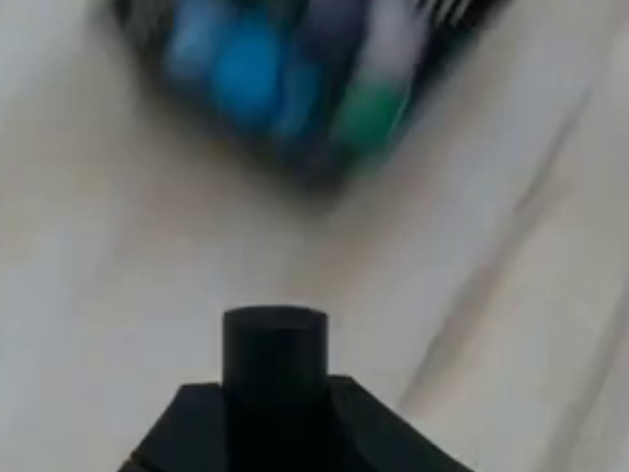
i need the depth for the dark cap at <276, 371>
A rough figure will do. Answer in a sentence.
The dark cap at <276, 371> sits about 9 cm away.

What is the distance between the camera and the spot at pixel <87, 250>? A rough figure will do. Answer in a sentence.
It's 23 cm away.

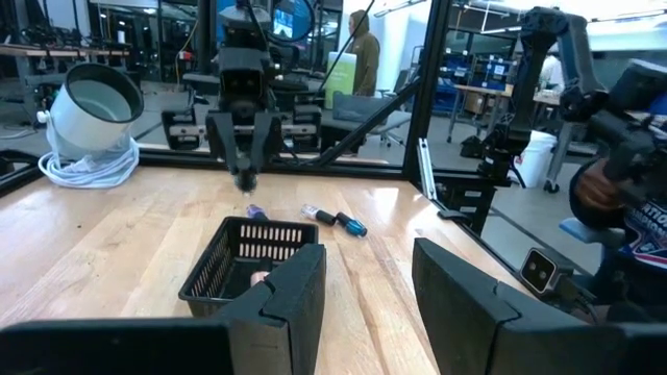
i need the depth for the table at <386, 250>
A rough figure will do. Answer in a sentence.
The table at <386, 250> sits about 49 cm away.

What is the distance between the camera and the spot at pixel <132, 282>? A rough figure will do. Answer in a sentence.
It's 36 cm away.

